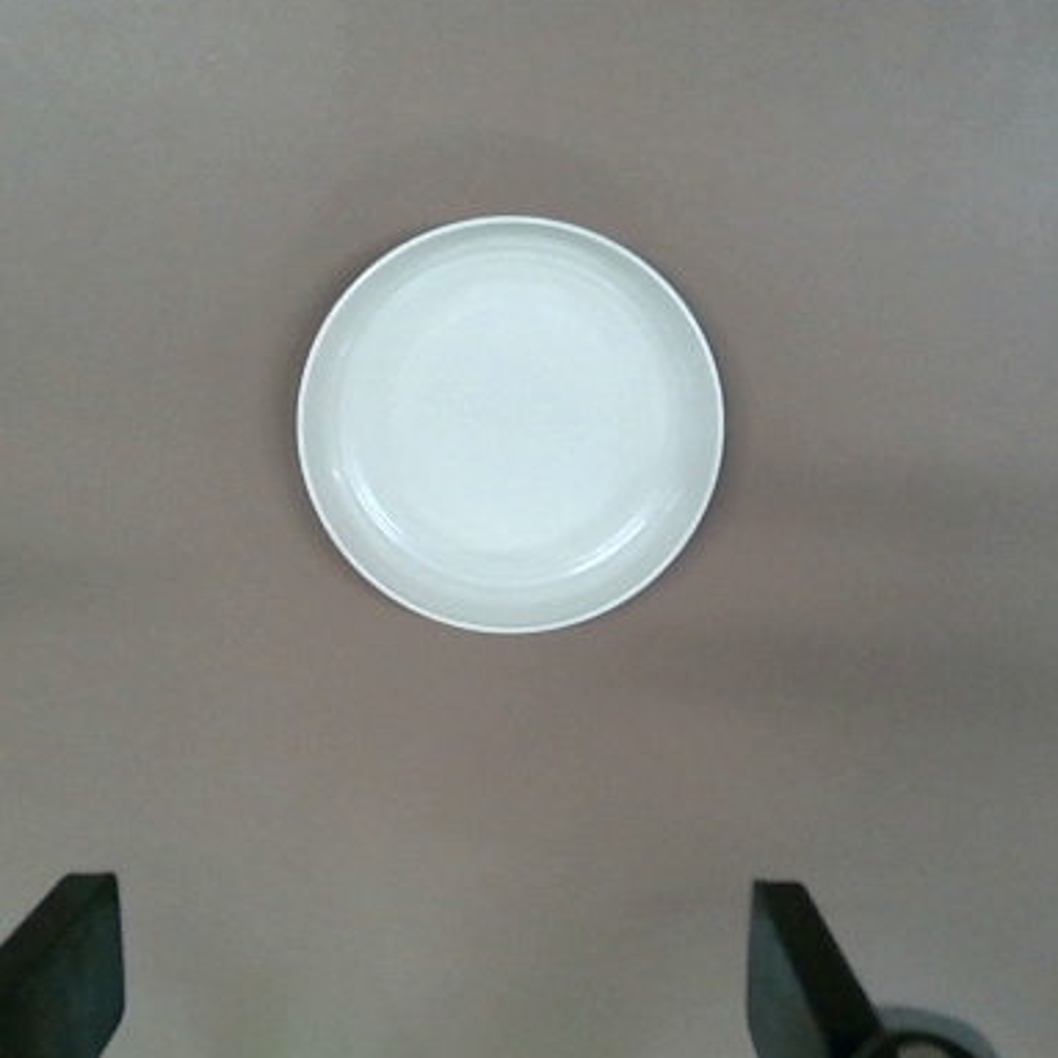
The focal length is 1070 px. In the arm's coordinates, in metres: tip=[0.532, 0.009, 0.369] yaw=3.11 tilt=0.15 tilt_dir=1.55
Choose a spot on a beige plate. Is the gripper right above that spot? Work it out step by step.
Beige plate: pixel (509, 424)
Spot straight below the gripper: (483, 439)
Error right in the picture ≈ 0.013 m
Error up in the picture ≈ 0.008 m
Picture right, in the arm's axes = (cos(yaw), sin(yaw)) = (cos(3.11), sin(3.11)) = (-1.000, 0.032)
Picture up, in the arm's axes = (-sin(yaw), cos(yaw)) = (-0.032, -1.000)
Move = error right * picture right + error up * picture up = 0.013 * (-1.000, 0.032) + 0.008 * (-0.032, -1.000) = (-0.013, -0.008) m
Target = tip + move = (0.532, 0.009) + (-0.013, -0.008) = (0.519, 0.001) m
Length of the move = sqrt((-0.013)^2 + (-0.008)^2) = 0.015 m
Lined up (within 0.02 m)? 0.015 < 0.02, so yes
